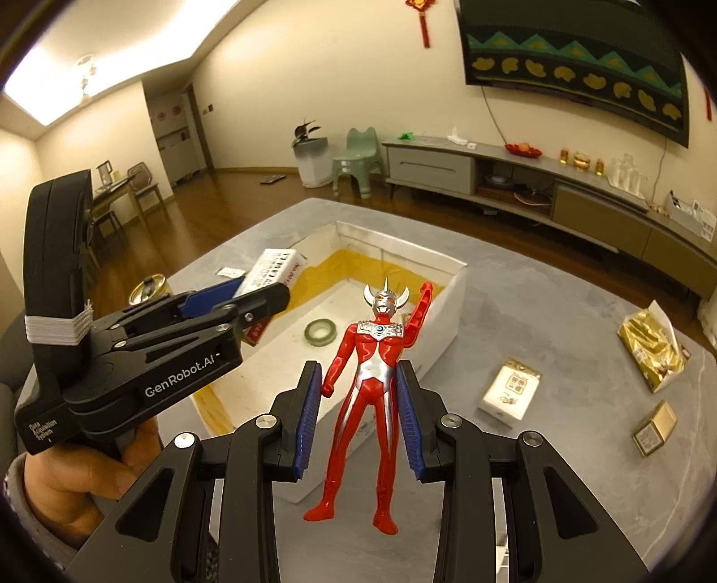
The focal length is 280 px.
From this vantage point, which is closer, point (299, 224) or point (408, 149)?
point (299, 224)

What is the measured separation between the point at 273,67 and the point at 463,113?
85.94 inches

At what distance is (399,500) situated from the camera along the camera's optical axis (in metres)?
0.22

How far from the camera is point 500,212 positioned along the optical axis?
1.60 meters

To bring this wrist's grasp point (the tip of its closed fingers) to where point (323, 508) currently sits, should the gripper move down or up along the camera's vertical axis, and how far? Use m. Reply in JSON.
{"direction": "down", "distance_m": 0.058}

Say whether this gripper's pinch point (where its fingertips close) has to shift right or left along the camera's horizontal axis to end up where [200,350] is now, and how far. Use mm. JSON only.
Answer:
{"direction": "left", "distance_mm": 62}

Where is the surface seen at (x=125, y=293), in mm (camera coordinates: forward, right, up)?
(1625, -1808, 34)

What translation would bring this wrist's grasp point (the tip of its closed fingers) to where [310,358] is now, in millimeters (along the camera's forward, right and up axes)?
(248, -63, -49)

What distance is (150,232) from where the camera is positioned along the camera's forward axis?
264.6 cm

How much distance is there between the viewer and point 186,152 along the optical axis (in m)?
4.25

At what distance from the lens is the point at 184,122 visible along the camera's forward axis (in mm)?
4000

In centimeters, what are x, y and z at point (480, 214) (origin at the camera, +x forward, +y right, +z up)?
(162.4, 82.2, 54.2)

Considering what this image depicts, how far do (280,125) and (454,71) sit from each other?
213.8 centimetres

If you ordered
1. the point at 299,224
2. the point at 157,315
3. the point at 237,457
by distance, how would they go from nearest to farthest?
the point at 237,457, the point at 157,315, the point at 299,224

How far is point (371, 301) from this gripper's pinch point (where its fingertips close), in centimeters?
3.8

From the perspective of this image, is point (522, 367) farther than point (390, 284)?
No

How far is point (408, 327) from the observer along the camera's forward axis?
0.423 feet

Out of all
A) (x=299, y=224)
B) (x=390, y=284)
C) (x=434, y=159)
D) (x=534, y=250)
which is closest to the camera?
(x=390, y=284)

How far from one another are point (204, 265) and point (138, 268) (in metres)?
1.97

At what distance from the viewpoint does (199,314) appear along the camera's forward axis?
0.17m

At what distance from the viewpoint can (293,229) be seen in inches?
28.09

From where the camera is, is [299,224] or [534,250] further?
[534,250]

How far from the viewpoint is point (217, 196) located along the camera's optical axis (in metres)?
2.99

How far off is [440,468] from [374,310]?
0.279 feet

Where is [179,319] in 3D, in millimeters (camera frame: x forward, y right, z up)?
(161, -120, -15)

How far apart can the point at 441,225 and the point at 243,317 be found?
5.251ft

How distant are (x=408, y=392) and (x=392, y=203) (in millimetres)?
1959
